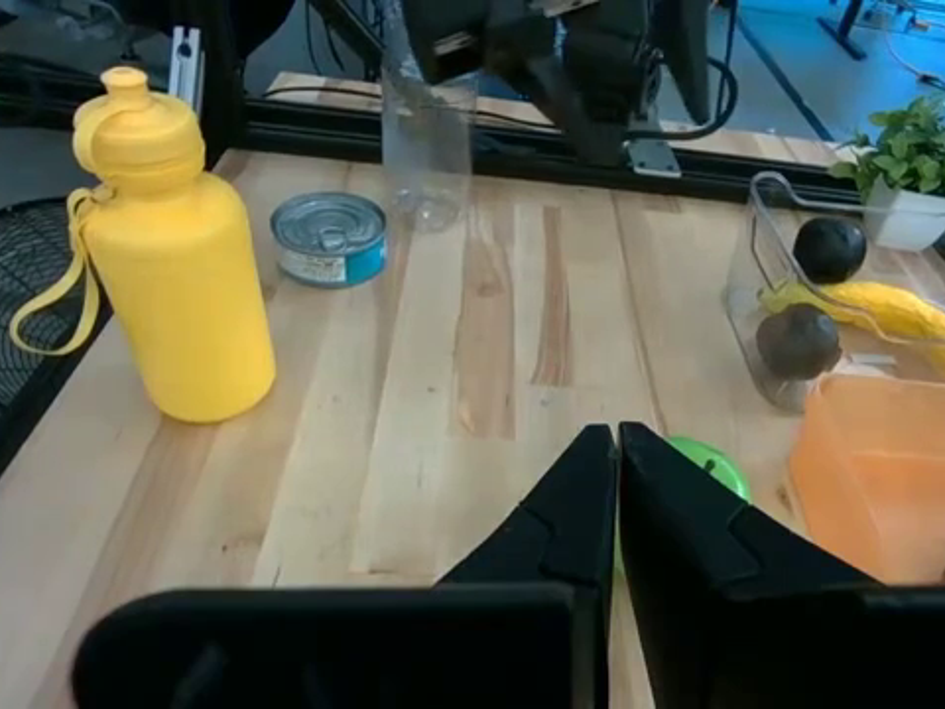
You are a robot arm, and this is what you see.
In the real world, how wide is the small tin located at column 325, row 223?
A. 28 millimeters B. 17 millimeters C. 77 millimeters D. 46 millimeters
C. 77 millimeters
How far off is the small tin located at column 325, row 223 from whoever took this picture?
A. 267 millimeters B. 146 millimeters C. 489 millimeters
C. 489 millimeters
